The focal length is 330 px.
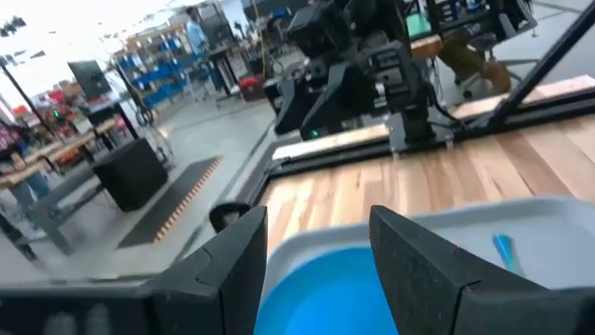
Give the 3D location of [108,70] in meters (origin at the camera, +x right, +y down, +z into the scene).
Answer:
(-2.354, -1.208, 3.985)

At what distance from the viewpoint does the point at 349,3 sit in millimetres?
363

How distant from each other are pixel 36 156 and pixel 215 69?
3.284m

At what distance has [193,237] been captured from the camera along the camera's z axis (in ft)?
7.875

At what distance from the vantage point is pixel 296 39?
354 mm

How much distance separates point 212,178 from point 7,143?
1942 mm

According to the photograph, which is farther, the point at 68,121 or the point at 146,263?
the point at 68,121

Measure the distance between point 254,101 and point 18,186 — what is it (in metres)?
3.370

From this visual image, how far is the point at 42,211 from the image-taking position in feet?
9.444

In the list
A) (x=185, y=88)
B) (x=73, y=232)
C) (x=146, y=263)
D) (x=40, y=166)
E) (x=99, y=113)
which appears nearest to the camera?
(x=146, y=263)

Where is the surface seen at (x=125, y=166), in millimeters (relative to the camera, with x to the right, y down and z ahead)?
(-1666, -5, 3120)

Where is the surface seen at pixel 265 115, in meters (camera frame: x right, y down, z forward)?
(-0.449, -0.723, 4.546)

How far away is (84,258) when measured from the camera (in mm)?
2704

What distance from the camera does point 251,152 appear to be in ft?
11.383

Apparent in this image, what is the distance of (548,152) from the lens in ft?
1.795

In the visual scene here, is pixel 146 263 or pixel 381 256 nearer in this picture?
pixel 381 256

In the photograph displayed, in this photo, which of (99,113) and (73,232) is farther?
(99,113)

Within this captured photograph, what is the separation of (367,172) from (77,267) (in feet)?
9.301

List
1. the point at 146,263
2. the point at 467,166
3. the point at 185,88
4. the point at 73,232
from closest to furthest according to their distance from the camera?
1. the point at 467,166
2. the point at 146,263
3. the point at 73,232
4. the point at 185,88

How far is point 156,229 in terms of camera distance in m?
2.730

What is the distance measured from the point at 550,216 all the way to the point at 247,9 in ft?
18.226

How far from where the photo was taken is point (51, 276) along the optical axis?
8.604ft

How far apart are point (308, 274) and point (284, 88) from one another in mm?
276
